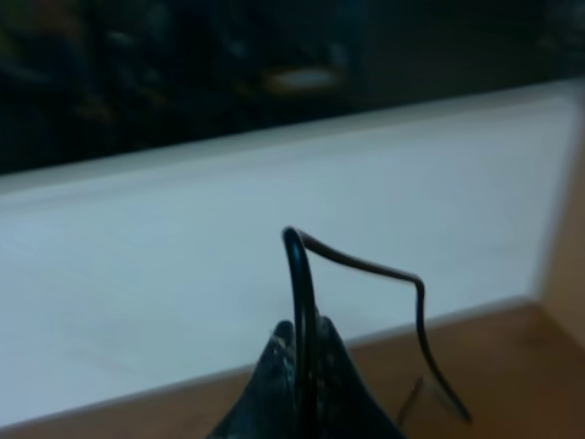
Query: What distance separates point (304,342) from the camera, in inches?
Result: 3.3 in
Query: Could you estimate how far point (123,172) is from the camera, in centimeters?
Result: 46.8 cm
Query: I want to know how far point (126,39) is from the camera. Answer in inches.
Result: 15.8 in
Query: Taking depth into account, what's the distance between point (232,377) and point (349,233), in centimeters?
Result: 30.7 cm
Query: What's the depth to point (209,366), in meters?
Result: 0.634 m
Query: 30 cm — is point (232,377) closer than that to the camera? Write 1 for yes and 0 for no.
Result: 0
